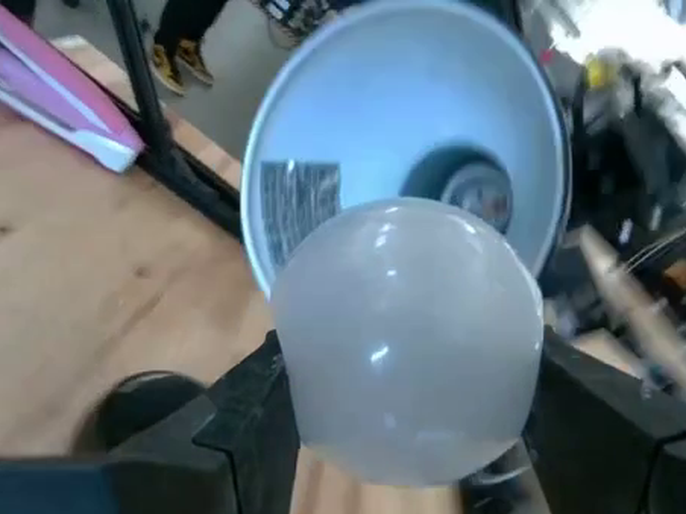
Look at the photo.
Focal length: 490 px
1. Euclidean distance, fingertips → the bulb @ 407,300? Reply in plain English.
2.8 cm in a straight line.
